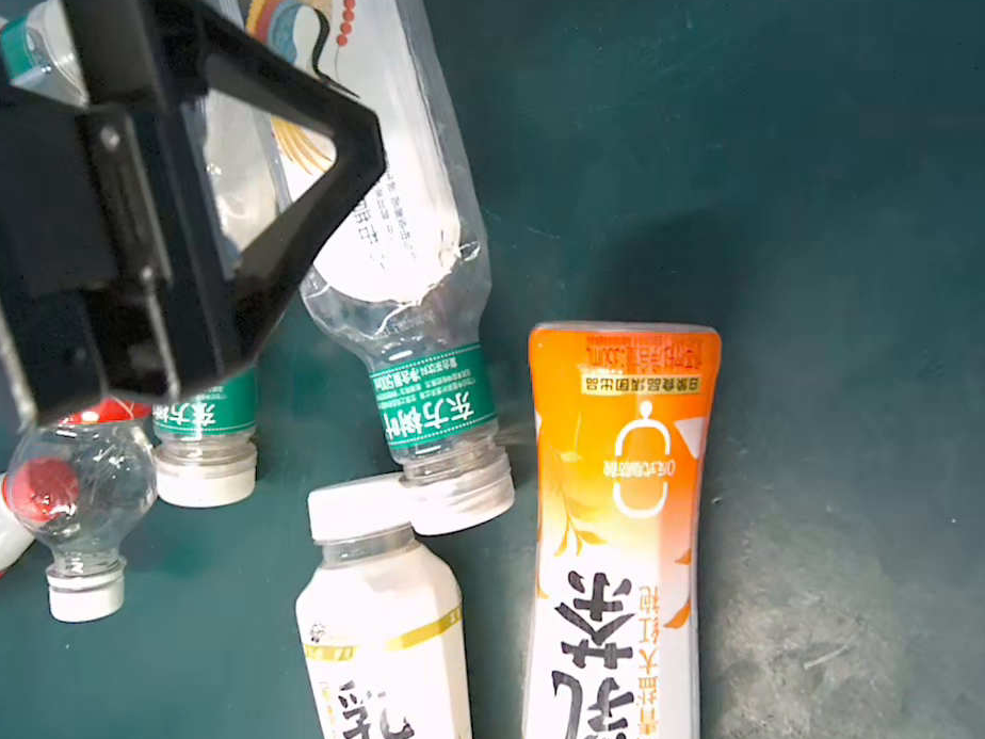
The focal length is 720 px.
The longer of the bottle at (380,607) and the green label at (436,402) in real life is the bottle.
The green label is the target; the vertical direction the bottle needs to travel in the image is up.
